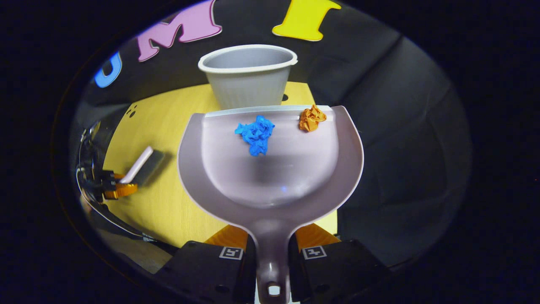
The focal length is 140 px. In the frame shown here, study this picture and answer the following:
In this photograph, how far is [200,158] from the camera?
151 millimetres

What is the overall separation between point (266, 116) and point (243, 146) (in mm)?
51

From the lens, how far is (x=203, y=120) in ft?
0.53

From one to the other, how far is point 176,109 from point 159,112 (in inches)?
2.84

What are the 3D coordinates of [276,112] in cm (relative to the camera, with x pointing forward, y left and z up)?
(15.7, -0.6, 6.0)

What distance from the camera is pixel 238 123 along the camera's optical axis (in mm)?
163

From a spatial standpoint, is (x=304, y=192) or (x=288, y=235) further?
(x=304, y=192)

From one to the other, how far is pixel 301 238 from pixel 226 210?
0.246ft

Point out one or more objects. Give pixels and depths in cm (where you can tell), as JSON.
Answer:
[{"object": "pale lilac dustpan", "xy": [270, 177], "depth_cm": 15.3}, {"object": "white ribbed garbage bin", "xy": [247, 75]}, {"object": "crumpled blue scrap", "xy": [255, 134]}, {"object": "orange scrap", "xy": [311, 118], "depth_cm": 15.4}, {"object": "round desktop", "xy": [168, 126], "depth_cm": 27.7}, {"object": "broom", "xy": [141, 164]}]

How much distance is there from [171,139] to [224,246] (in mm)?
317

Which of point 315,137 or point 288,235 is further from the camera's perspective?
point 315,137

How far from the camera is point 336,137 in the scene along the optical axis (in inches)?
6.39

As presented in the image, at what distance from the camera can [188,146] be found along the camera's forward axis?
5.51 inches

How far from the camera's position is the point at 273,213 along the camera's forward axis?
126 millimetres

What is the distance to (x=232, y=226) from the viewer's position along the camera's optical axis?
0.11 m

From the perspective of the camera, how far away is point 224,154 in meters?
0.16

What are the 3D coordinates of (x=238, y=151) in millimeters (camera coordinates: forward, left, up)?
(162, 40, 5)

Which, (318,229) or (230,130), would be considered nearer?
(318,229)
